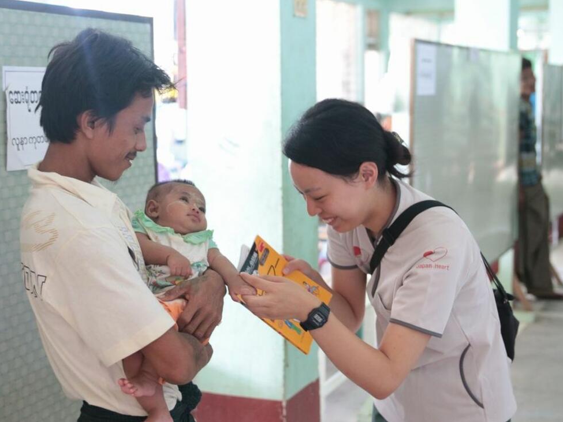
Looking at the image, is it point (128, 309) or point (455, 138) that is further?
point (455, 138)

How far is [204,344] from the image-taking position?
1438 mm

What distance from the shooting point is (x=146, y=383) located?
131cm

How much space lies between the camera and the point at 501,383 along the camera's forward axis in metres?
1.79

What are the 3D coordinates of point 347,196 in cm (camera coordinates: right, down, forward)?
(15, -3, 171)

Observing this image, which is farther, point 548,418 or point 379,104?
point 379,104

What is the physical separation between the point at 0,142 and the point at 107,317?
767mm

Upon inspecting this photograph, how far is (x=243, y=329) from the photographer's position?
3014 mm

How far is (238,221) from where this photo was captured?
9.75 feet

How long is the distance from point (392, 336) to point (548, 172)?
568cm

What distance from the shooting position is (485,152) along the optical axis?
4542mm

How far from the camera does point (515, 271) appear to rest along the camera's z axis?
19.7 feet

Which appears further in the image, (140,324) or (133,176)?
(133,176)

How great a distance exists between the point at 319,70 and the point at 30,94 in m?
10.6

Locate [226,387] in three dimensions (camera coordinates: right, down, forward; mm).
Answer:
(-222, 712, 3048)

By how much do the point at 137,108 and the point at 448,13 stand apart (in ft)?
47.0

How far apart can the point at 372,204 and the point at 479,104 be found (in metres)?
2.82

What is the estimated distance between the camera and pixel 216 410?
3.07m

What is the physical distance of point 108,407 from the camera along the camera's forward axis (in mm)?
1344

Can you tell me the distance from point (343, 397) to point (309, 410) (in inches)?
33.2

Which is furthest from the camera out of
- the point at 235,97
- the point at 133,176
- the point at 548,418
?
the point at 548,418

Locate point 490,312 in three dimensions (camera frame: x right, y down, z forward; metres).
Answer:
(0.49, 0.24, 1.79)

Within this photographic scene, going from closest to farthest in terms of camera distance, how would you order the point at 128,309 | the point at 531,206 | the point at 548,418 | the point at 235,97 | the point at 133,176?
1. the point at 128,309
2. the point at 133,176
3. the point at 235,97
4. the point at 548,418
5. the point at 531,206
